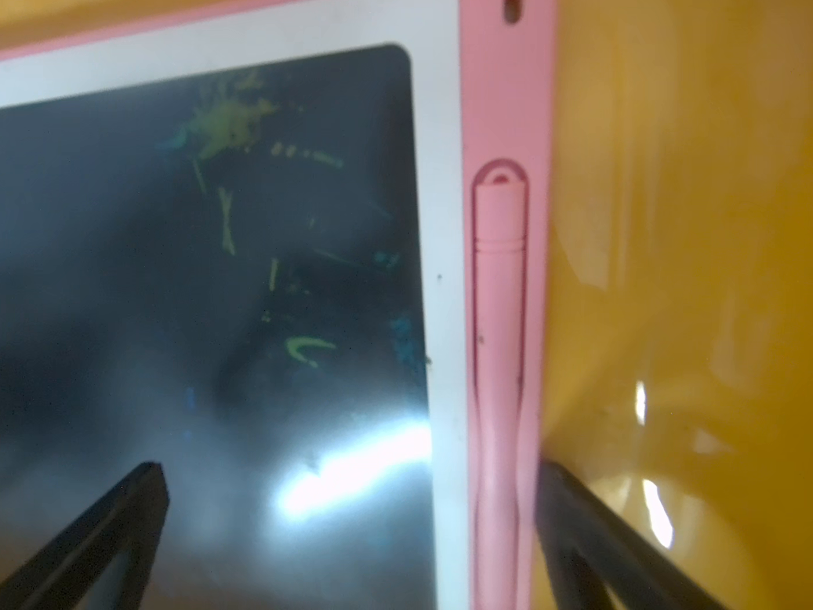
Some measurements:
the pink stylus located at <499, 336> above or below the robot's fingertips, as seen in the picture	above
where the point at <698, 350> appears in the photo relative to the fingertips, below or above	above
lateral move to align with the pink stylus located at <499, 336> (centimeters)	2.7 to the right
